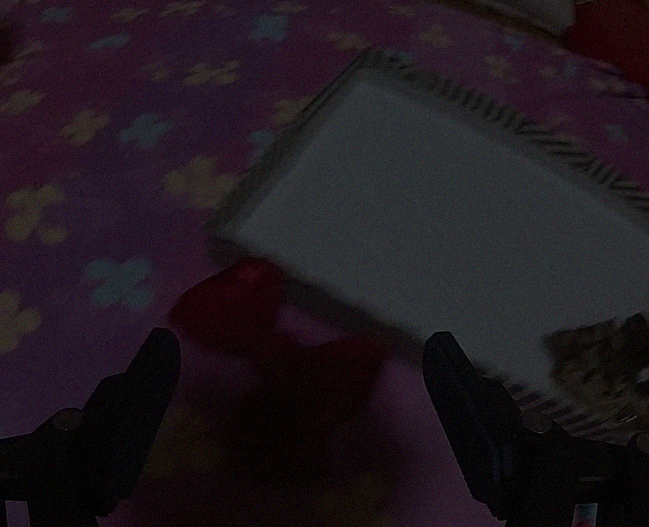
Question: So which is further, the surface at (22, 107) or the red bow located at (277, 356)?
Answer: Of the surface at (22, 107) and the red bow located at (277, 356), the one farther from the camera is the surface at (22, 107).

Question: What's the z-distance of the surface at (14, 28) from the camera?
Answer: The estimated depth of the surface at (14, 28) from the camera is 325 mm.

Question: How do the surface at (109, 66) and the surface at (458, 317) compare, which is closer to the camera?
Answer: Measured from the camera, the closer of the surface at (109, 66) and the surface at (458, 317) is the surface at (458, 317).

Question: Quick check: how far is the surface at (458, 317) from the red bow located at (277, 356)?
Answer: Measured in 3D, the distance from the surface at (458, 317) to the red bow located at (277, 356) is 111 mm.

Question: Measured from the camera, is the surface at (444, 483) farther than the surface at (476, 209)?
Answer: No

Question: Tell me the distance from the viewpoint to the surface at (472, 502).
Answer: The range from the camera to the surface at (472, 502) is 180 mm.

